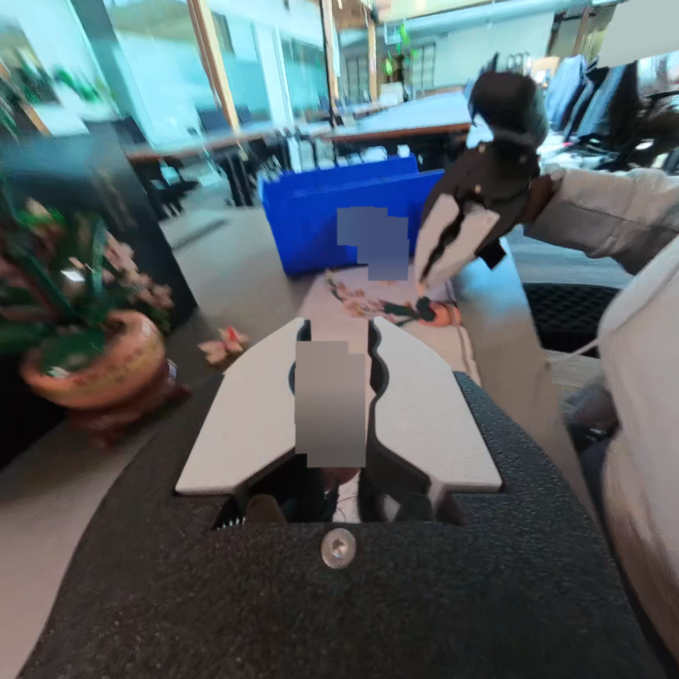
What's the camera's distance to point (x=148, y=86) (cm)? 400.5 cm
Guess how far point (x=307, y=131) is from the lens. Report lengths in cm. 375.0 cm
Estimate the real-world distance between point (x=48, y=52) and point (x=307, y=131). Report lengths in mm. 3027 mm
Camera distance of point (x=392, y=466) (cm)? 6.9 cm
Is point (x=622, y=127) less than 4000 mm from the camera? Yes
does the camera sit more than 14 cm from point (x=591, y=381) Yes
